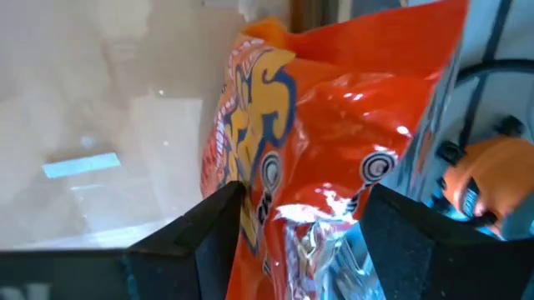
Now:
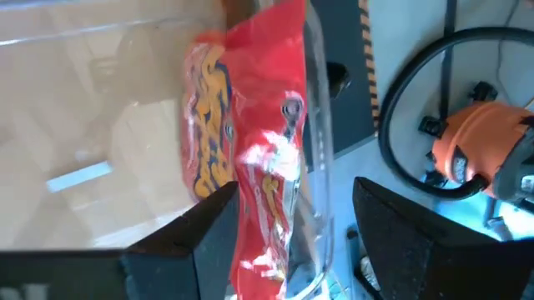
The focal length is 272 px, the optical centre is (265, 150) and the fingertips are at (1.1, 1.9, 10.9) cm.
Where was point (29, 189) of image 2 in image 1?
[25, 170]
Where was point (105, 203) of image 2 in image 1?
[108, 198]
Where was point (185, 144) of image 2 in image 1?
[210, 151]
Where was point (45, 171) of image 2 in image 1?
[44, 153]
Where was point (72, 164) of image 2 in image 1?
[74, 151]
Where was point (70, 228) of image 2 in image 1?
[64, 219]
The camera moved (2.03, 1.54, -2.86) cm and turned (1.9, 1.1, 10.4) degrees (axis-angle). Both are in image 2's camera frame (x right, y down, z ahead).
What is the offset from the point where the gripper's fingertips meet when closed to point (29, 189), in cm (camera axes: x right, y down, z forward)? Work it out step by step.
In image 1: (25, 170)
Lens distortion: small
With the camera's turn undone = (25, 170) rotated by (-1.9, -1.1, -10.4) degrees = (23, 224)
Parallax in y = 224 − 189 = 35 px
Pixels from centre = 224 − 150 = 74 px
Depth = (focal length × move down − pixels from centre × move ahead) ÷ parallax = (272 × 1.54 − 74 × (-2.86)) ÷ 35 = (418.88 − (-211.64)) ÷ 35 = 630.52 ÷ 35 = 18.0 cm
Right of the camera ≈ -15.8 cm
Down from the camera ≈ 2.7 cm
Offset = (right, down, depth) − fingertips = (-15.8, 2.7, 18.0) − (1.1, 1.9, 10.9) = (-16.9, 0.8, 7.1) cm
Between the fingers? no
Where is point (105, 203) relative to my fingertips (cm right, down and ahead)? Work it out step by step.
In image 1: (108, 198)
Lens distortion: small
With the camera's turn undone = (108, 198) rotated by (-1.9, -1.1, -10.4) degrees = (112, 237)
Parallax in y = 237 − 203 = 34 px
Pixels from centre = 237 − 150 = 87 px
Depth = (focal length × move down − pixels from centre × move ahead) ÷ parallax = (272 × 1.54 − 87 × (-2.86)) ÷ 34 = (418.88 − (-248.82)) ÷ 34 = 667.7 ÷ 34 = 19.6 cm
Right of the camera ≈ -11.7 cm
Down from the camera ≈ 3.9 cm
Offset = (right, down, depth) − fingertips = (-11.7, 3.9, 19.6) − (1.1, 1.9, 10.9) = (-12.8, 2.0, 8.7) cm
Between the fingers? no
